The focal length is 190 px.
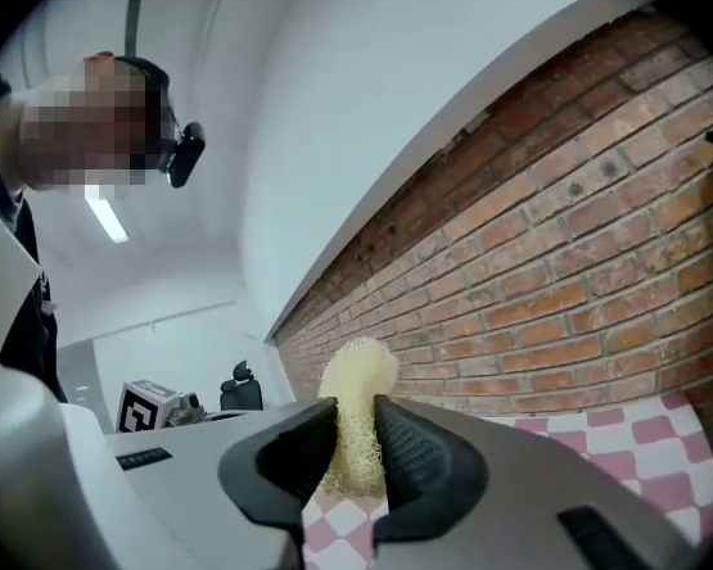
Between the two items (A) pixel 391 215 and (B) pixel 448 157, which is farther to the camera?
(A) pixel 391 215

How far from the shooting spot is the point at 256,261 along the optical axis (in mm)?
1757

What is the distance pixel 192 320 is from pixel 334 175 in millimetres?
2876

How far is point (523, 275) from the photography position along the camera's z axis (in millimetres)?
352

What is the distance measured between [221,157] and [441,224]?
2.33 m

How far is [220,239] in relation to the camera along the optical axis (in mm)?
2715

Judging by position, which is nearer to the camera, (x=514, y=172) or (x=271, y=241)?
(x=514, y=172)

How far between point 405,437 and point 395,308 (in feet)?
2.02

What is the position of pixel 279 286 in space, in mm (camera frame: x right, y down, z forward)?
(-516, 9, 1248)

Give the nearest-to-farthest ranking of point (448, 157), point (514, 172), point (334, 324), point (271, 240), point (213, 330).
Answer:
1. point (514, 172)
2. point (448, 157)
3. point (334, 324)
4. point (271, 240)
5. point (213, 330)

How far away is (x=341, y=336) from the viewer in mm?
1016

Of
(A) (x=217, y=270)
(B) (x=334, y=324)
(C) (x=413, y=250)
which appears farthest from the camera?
(A) (x=217, y=270)

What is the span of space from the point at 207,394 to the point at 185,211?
241.6cm

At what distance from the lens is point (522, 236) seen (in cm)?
34.3

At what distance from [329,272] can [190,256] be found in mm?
2896

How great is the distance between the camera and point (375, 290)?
741mm

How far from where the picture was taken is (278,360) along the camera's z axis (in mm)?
2561

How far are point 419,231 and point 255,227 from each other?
151.9 cm

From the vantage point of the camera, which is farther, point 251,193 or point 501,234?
point 251,193

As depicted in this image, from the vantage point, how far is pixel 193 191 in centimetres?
179.2

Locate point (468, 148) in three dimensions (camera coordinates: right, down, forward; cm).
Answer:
(27.1, -34.0, 39.0)

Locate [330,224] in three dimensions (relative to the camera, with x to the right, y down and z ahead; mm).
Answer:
(-86, -206, 641)

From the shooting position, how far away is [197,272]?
2.46 meters
